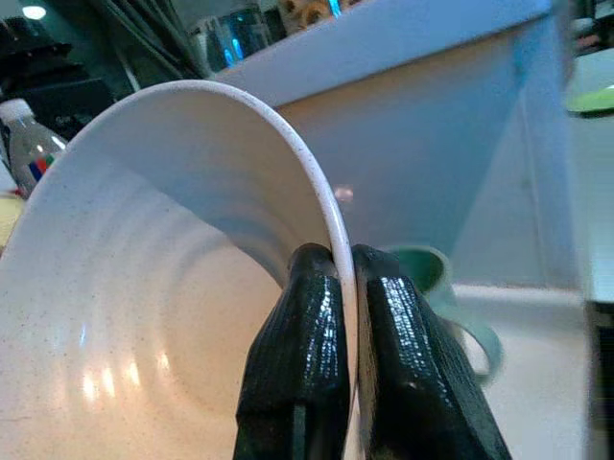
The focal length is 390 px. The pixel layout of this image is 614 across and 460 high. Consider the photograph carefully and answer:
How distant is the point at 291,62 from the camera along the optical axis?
260 millimetres

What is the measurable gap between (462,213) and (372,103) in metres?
0.102

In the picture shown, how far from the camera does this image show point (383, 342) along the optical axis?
0.208 ft

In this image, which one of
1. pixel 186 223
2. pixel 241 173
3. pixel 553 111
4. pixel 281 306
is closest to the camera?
pixel 281 306

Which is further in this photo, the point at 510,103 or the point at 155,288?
the point at 510,103

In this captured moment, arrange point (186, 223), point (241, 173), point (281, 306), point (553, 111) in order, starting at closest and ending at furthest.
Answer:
point (281, 306) → point (241, 173) → point (186, 223) → point (553, 111)

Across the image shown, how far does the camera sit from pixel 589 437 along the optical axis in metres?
0.214

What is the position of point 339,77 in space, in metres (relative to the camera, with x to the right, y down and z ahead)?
(0.018, -0.096, 0.245)

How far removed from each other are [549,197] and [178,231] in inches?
8.83

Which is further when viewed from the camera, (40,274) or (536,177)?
(536,177)

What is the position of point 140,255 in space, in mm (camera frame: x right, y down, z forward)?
(-77, 12, 175)

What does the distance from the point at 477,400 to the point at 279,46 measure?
0.253m

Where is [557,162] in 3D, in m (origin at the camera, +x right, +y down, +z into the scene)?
(0.150, -0.040, 0.234)

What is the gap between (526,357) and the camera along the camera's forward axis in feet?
0.869

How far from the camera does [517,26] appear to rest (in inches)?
8.00

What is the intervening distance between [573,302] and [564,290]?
0.011 meters

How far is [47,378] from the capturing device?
161 millimetres

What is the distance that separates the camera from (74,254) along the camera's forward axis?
171 mm

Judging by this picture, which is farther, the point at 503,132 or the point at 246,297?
the point at 503,132

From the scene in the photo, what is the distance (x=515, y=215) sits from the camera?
262 millimetres

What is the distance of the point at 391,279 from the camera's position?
2.85 inches

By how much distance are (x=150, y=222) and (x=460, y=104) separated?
0.637 ft

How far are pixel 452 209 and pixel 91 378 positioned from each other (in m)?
0.244
